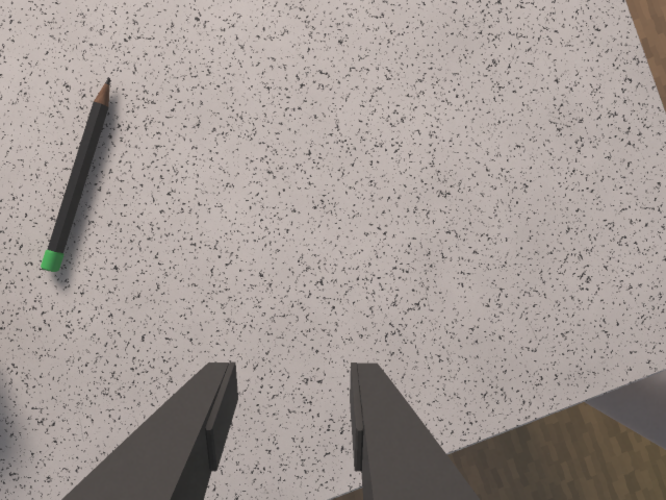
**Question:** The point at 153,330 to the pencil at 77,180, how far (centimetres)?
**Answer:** Roughly 9.2 cm.

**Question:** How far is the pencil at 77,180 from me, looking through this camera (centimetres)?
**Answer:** Roughly 23.7 cm.

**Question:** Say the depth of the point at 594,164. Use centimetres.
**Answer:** Roughly 25.3 cm.

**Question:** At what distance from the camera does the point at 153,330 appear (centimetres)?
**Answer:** Roughly 24.7 cm.

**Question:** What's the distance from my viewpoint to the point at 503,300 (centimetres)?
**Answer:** Roughly 25.2 cm.

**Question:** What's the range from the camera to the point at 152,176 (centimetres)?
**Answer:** Roughly 24.6 cm.

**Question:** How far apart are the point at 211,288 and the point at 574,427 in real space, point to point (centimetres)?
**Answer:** Roughly 119.3 cm.

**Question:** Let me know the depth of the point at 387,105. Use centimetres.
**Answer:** Roughly 25.0 cm.

